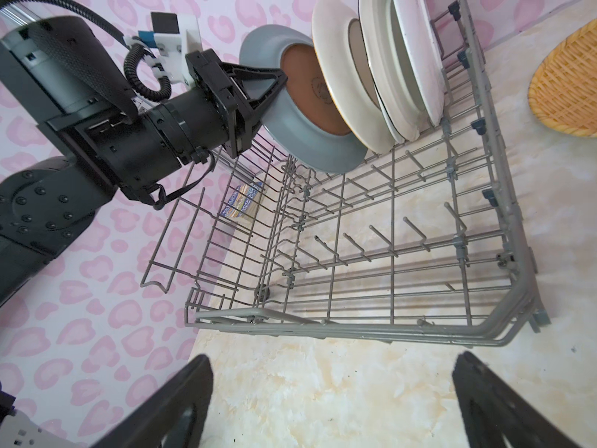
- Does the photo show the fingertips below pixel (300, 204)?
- yes
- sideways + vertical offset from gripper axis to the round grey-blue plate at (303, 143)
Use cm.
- 3.0 cm to the left / 3.2 cm up
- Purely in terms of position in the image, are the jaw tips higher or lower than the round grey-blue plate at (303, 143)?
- lower
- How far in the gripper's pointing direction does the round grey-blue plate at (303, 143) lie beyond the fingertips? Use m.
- 0.265 m
